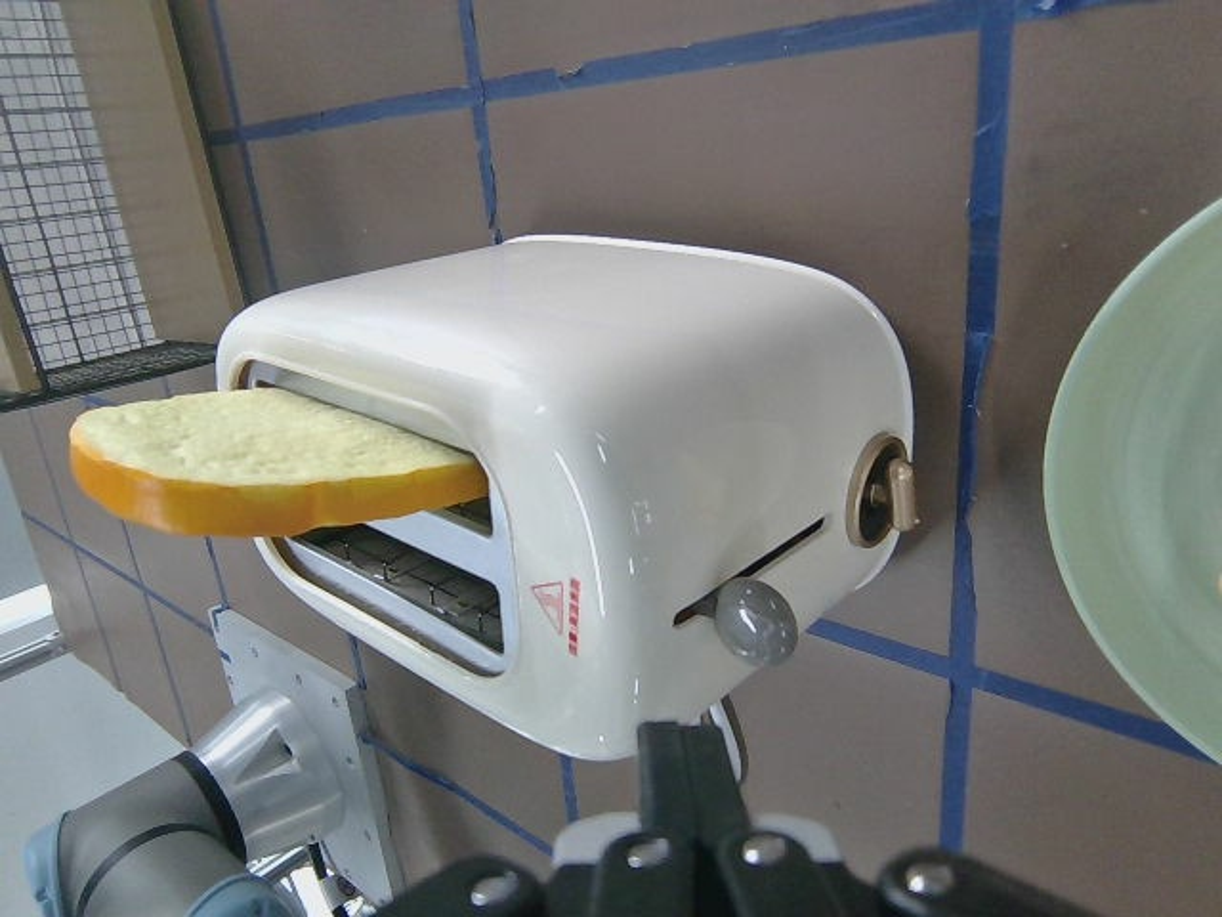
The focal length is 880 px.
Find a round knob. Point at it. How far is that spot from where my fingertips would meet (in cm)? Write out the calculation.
Where the fingertips would meet: pixel (681, 784), depth ≈ 16.0 cm
Round knob: pixel (753, 616), depth ≈ 22.2 cm
Forward = object depth - fingertip depth = 22.2 - 16.0 = 6.2 cm
Right of the fingertips ≈ 2.2 cm
Down from the fingertips ≈ -1.9 cm
Straight-line distance = √(forward² + right² + down²) = √(6.2² + 2.2² + (-1.9)²) = 6.8 cm
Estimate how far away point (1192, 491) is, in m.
0.269
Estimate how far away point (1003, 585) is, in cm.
32.6
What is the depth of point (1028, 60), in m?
0.267
